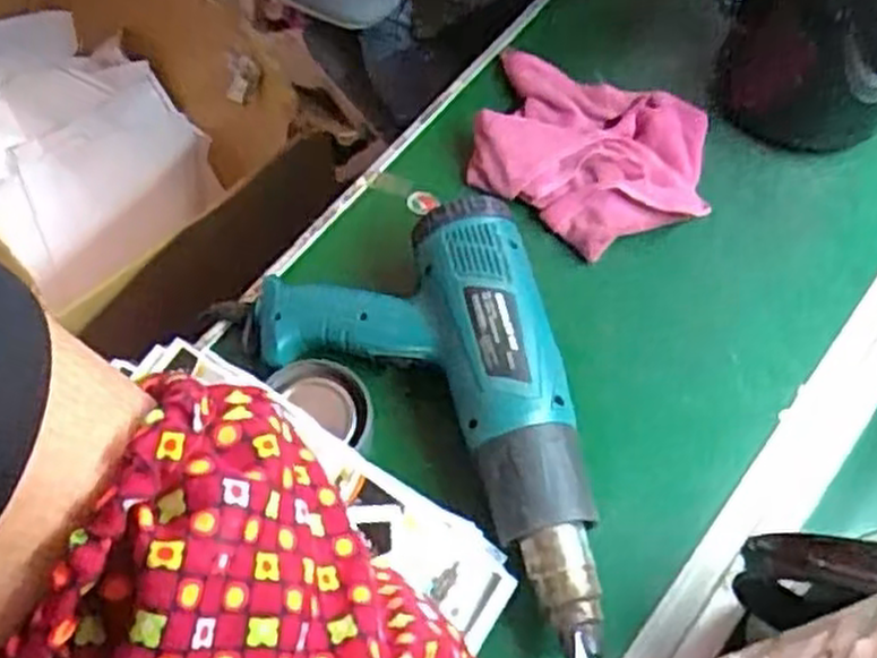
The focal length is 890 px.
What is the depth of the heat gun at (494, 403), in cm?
53.6
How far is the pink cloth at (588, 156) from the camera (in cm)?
65.8
